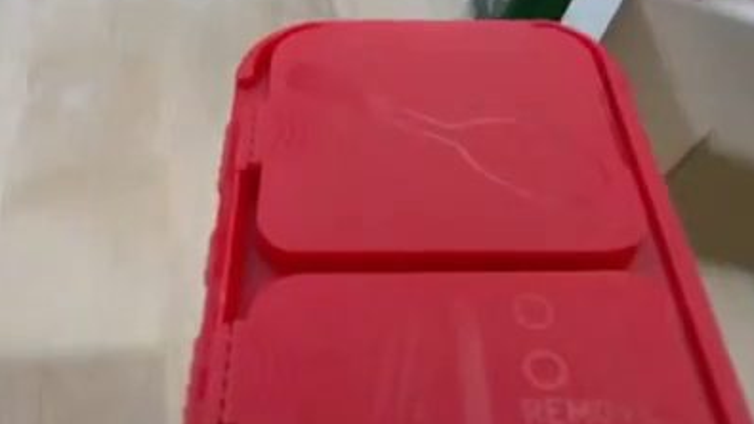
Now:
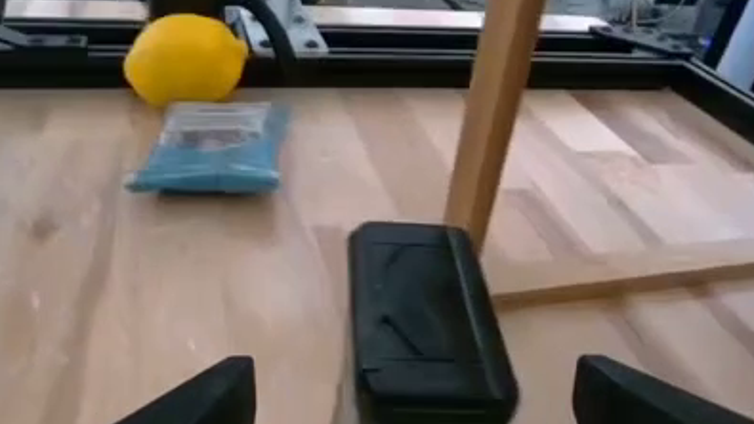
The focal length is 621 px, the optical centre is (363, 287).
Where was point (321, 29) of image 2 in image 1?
out of view
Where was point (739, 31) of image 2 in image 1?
out of view
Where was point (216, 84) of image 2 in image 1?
out of view
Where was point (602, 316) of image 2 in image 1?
out of view
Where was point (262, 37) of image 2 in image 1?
out of view
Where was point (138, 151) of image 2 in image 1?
out of view
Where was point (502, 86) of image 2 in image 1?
out of view
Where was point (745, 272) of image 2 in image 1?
out of view
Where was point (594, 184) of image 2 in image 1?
out of view
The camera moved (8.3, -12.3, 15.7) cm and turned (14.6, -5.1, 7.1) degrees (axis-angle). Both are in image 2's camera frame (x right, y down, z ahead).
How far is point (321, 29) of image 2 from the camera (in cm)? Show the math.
In image 1: out of view, so can't triangulate
Depth ≈ 46.3 cm
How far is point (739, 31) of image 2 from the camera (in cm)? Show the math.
In image 1: out of view, so can't triangulate
Depth ≈ 173.0 cm
